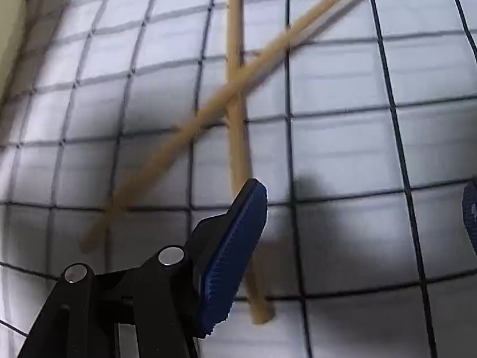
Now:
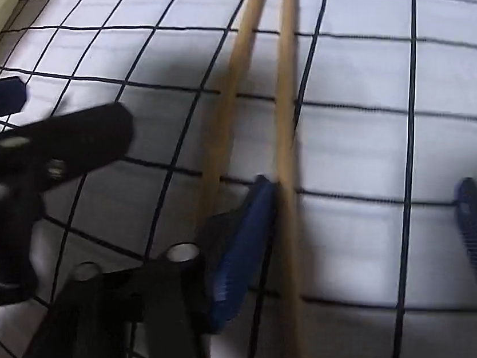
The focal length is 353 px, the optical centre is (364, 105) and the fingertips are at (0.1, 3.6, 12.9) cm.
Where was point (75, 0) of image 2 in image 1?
[96, 7]
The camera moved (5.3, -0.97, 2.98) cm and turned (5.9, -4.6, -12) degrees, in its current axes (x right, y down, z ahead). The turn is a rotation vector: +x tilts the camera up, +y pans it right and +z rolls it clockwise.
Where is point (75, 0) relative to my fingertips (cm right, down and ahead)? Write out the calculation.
Match in image 1: (96, 7)
Lens distortion: too large to triangulate
Estimated depth ~ 18.8 cm
Right of the camera ~ -21.6 cm
Down from the camera ~ -7.8 cm
Offset = (right, down, depth) - fingertips = (-21.6, -7.8, 18.8) - (0.1, 3.6, 12.9) = (-21.7, -11.4, 5.9) cm
Is that point where the fingertips would close? no
